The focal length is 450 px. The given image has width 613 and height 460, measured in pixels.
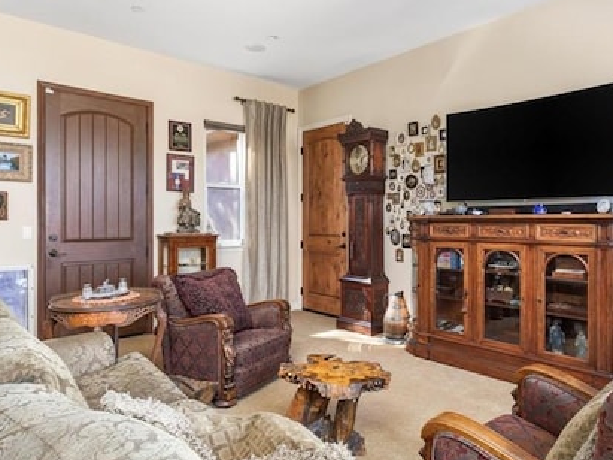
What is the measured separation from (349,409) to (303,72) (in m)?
4.10

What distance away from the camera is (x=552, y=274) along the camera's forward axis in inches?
118

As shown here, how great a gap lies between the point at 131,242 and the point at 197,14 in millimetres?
2273

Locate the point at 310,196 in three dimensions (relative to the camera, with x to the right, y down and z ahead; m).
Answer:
(0.08, -0.43, 5.71)

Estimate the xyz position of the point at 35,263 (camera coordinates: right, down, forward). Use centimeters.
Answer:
(-238, 29, 419)

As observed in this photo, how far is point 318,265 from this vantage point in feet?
18.4

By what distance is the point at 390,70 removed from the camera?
4739mm

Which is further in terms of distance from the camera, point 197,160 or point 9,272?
point 197,160

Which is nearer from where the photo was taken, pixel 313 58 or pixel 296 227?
pixel 313 58

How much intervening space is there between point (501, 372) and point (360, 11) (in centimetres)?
307

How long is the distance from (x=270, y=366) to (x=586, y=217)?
7.78 feet

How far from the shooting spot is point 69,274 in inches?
171

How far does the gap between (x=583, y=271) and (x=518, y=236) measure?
1.59ft

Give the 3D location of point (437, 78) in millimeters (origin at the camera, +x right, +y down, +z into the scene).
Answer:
(1291, -1480, 4235)

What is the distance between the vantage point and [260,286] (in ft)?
17.8

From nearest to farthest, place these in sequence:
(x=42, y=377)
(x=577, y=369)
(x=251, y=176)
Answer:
(x=42, y=377) → (x=577, y=369) → (x=251, y=176)

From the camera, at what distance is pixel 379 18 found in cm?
376

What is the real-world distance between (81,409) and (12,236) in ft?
12.8

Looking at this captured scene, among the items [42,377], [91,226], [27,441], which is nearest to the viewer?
[27,441]

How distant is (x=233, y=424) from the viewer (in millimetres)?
1091

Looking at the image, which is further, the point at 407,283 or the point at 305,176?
the point at 305,176

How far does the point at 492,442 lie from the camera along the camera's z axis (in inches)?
48.0

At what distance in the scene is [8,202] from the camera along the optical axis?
13.3 feet
